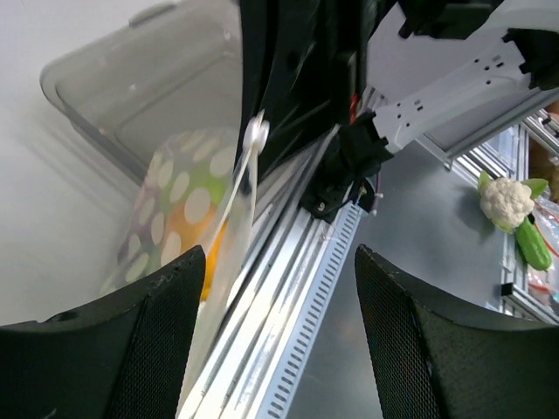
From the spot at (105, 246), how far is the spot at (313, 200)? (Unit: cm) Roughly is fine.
The spot at (105, 246) and the spot at (313, 200) are 32 centimetres apart.
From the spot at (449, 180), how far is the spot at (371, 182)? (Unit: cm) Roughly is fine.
The spot at (449, 180) and the spot at (371, 182) are 25 centimetres apart.
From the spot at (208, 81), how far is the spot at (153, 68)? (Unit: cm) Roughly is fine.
The spot at (208, 81) and the spot at (153, 68) are 9 centimetres apart.
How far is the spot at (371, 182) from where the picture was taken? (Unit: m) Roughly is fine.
The spot at (371, 182) is at a depth of 0.67 metres.
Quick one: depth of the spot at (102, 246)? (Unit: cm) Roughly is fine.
The estimated depth of the spot at (102, 246) from the camera is 42 centimetres.
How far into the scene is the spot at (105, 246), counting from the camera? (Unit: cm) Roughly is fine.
Relative to the camera, the spot at (105, 246) sits at a depth of 43 centimetres.
